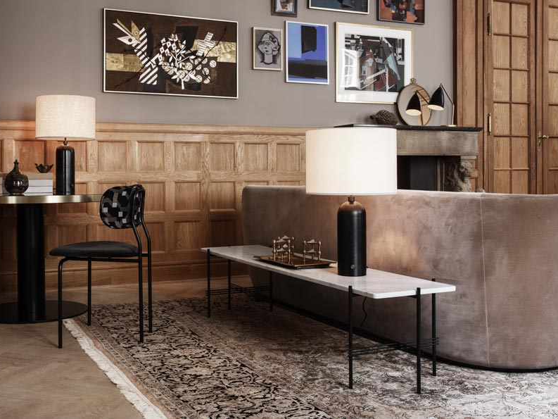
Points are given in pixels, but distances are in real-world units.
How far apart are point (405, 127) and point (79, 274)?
9.51 ft

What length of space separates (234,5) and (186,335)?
3065 mm

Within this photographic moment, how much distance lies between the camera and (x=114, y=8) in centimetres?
505

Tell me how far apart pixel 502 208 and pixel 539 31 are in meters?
4.79

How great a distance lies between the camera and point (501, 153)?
652 centimetres

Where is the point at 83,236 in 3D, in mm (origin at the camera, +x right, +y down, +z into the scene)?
(-1499, 205, 5029)

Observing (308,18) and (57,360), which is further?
(308,18)

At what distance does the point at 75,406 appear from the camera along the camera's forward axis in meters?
2.41

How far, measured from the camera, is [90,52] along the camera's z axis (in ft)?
16.4

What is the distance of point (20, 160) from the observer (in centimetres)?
481

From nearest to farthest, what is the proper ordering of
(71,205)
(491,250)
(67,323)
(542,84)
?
1. (491,250)
2. (67,323)
3. (71,205)
4. (542,84)

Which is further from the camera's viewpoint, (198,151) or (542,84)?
(542,84)

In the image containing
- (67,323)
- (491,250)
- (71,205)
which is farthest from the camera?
(71,205)

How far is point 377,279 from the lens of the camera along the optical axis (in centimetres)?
275

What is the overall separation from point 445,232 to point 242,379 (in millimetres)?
1043

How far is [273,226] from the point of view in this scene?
13.6ft

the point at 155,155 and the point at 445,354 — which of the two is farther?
the point at 155,155

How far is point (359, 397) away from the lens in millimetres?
2446

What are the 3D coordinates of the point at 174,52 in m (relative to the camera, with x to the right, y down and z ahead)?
(-0.84, -1.25, 5.24)

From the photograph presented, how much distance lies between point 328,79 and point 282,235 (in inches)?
87.4

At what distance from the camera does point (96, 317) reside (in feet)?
13.0

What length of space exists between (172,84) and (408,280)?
3167 mm

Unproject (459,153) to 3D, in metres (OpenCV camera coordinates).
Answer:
(1.59, -0.50, 5.76)
